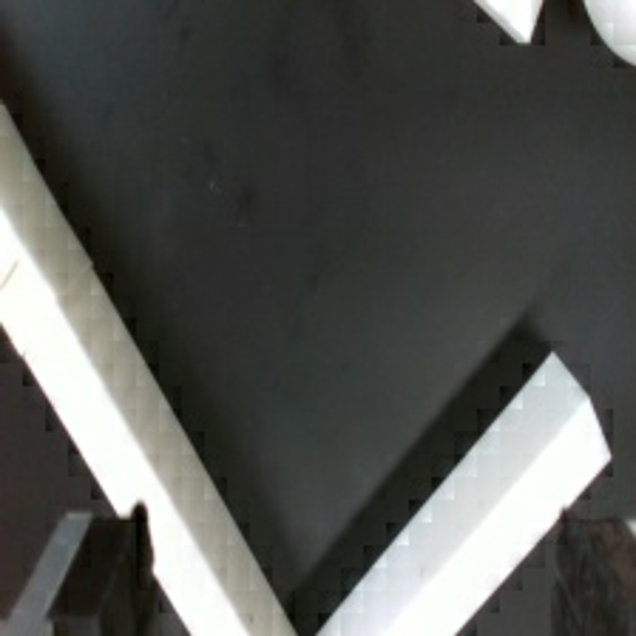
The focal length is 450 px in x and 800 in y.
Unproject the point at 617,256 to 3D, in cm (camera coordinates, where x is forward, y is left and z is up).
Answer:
(20.7, -13.6, 1.5)

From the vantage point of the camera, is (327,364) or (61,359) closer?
(61,359)

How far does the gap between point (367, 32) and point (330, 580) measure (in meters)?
0.151

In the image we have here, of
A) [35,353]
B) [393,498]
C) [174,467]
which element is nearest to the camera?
[35,353]

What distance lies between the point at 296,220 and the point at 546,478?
12.4 cm

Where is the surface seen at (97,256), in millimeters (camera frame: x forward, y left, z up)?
(199, 99, 14)

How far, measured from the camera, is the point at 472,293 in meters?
0.208

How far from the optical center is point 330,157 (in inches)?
7.69

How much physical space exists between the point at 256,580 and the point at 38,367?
0.109 m

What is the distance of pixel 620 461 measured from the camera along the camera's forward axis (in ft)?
0.740

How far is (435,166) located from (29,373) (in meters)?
0.192

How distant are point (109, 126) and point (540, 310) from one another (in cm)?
19.8

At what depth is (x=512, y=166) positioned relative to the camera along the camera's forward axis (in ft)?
0.652

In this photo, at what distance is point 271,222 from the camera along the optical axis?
199mm

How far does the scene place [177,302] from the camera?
0.670 ft

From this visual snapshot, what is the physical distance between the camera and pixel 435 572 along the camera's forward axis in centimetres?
19.9

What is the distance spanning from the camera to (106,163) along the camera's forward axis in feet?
0.632

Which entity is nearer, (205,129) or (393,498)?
(205,129)

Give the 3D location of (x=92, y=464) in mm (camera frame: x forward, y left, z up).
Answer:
(180, 92, -34)

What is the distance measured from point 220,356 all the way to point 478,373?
0.123 meters

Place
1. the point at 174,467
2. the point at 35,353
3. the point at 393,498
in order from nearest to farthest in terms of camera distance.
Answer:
the point at 35,353 → the point at 174,467 → the point at 393,498

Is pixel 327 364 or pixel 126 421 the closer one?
pixel 126 421

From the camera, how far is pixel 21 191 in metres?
0.175
